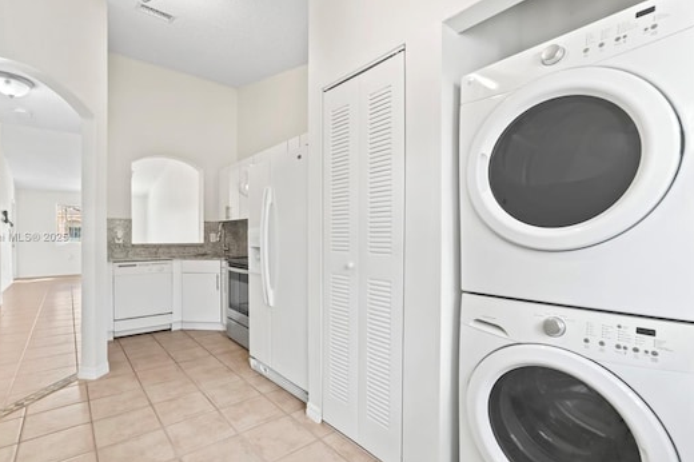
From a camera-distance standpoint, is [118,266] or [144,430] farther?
[118,266]

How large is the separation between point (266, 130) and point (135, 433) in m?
3.34

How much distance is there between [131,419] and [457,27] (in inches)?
108

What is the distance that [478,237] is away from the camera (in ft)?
4.57

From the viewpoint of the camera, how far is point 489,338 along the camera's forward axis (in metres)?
1.33

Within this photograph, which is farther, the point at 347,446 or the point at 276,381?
the point at 276,381

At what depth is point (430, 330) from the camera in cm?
154

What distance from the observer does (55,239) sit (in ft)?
26.4

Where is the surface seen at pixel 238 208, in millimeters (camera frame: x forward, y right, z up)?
(3990, -1275, 253)

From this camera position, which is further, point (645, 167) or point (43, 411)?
point (43, 411)

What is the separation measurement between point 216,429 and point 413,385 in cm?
122

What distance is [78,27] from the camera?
248 centimetres

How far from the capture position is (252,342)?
2870 millimetres

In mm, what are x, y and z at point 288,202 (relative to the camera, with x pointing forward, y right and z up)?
(2410, -411, 197)

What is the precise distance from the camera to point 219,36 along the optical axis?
3335 millimetres

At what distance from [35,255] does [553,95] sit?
12174 millimetres

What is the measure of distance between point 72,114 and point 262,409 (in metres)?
4.42

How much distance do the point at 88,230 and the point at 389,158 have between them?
242 cm

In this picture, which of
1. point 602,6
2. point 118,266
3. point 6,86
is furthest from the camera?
point 118,266

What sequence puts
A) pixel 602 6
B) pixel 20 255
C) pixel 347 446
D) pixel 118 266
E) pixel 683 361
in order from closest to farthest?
1. pixel 683 361
2. pixel 602 6
3. pixel 347 446
4. pixel 118 266
5. pixel 20 255

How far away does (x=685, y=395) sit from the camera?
0.96 meters

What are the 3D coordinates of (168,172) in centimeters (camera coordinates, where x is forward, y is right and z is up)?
(426, -225, 73)

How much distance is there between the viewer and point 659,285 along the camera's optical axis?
1003mm
